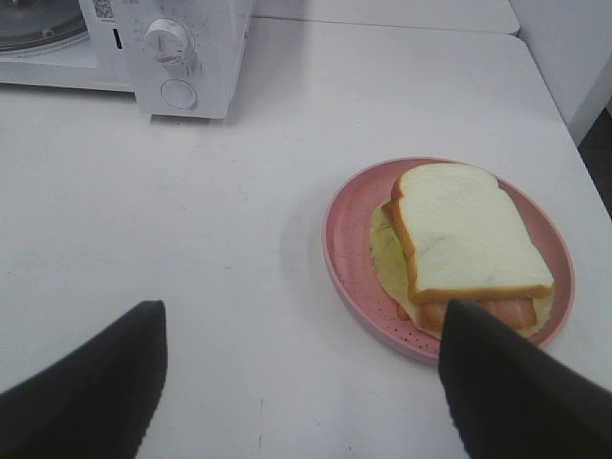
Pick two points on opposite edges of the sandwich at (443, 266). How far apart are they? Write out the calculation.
True size ≈ 12.7 cm
Edge pixels: (390, 295), (523, 224)
Size in the image = sqrt((523 - 390)^2 + (295 - 224)^2) = 151 px
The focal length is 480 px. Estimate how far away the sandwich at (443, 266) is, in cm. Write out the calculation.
Distance = focal length * true size / size in the image = 480 * 12.7 / 151 = 40.4 cm
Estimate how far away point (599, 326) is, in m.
0.40
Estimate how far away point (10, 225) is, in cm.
43.5
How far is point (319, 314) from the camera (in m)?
0.39
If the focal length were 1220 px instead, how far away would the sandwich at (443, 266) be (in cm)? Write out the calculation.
Distance = focal length * true size / size in the image = 1220 * 12.7 / 151 = 102.6 cm
